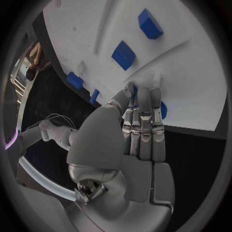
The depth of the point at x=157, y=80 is 7 centimetres.
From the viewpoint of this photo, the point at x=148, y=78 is 9 centimetres away.
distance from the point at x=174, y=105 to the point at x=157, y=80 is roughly 7 centimetres
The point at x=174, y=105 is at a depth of 9 centimetres.
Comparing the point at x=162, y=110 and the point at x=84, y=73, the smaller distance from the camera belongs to the point at x=162, y=110.
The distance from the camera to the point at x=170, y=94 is 8 centimetres.
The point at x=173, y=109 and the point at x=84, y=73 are 24 centimetres apart.
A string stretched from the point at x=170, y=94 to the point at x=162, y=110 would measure 3 centimetres.
